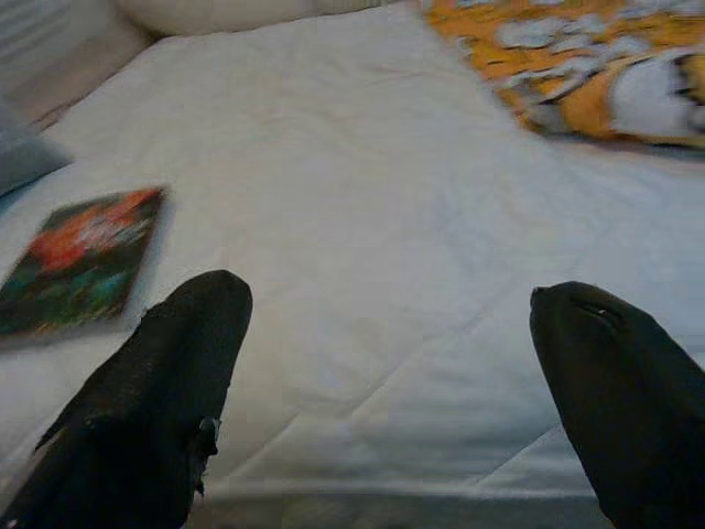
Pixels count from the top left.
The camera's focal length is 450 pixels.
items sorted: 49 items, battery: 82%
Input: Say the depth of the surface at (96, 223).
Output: That's 498 mm.
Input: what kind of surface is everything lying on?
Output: a white quilted cover
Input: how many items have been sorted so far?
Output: 49 items have been sorted so far.
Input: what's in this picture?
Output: two black gripper fingers reach over a white quilted cover, with a thin flat item with a red and green picture on the left, a bright orange and white patterned item at the top right, and cushions at the top left.
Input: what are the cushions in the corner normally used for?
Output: they're for leaning or resting on comfortably.
